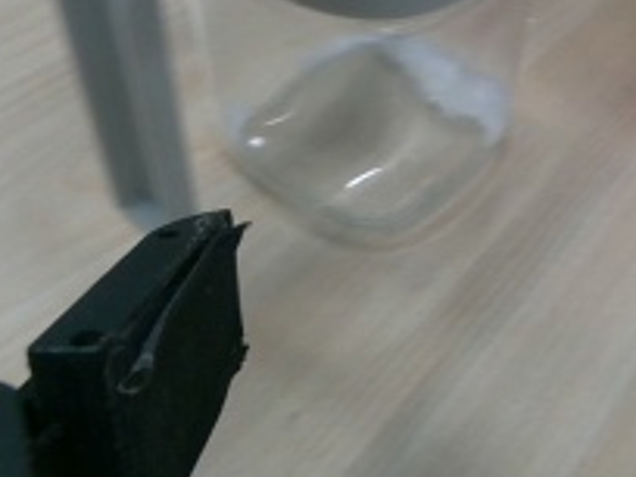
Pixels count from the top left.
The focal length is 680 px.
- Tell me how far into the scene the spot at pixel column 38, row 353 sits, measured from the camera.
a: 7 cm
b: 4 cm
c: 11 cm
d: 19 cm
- a: 7 cm
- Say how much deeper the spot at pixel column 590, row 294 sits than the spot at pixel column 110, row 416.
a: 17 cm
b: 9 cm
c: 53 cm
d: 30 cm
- b: 9 cm
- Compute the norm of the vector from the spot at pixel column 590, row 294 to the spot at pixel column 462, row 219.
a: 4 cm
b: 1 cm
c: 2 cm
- a: 4 cm
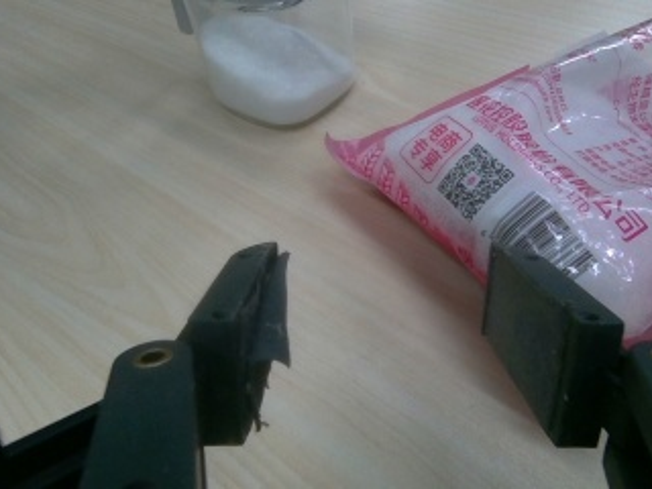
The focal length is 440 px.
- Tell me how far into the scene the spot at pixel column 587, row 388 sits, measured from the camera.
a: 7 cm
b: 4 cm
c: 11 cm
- a: 7 cm
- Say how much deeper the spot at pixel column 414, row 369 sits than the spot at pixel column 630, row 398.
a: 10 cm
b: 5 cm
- a: 10 cm
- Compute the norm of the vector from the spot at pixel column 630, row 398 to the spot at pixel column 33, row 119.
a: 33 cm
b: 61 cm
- a: 33 cm
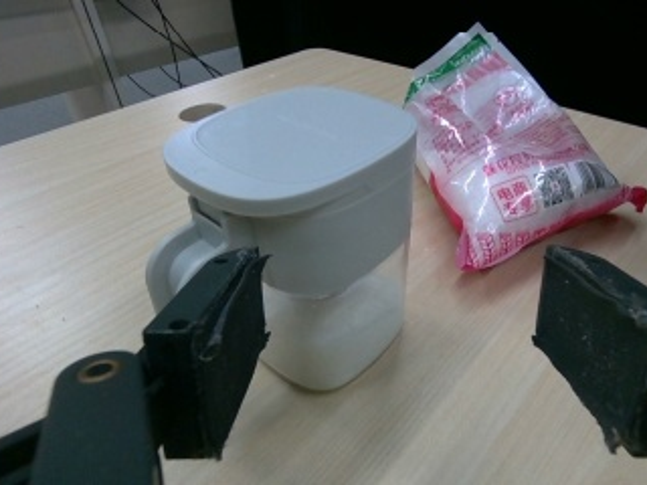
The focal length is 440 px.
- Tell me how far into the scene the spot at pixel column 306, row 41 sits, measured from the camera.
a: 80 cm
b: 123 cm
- b: 123 cm
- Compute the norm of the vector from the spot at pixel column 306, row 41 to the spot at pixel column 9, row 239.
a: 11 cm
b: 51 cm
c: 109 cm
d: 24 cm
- c: 109 cm
